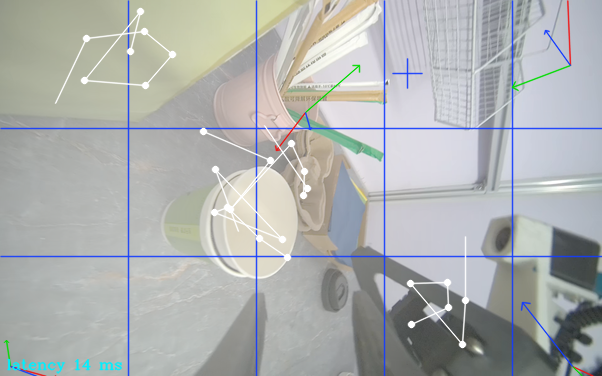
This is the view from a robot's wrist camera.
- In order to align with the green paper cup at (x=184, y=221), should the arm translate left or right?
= left
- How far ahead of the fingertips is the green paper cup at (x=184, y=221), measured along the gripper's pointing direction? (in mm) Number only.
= 91
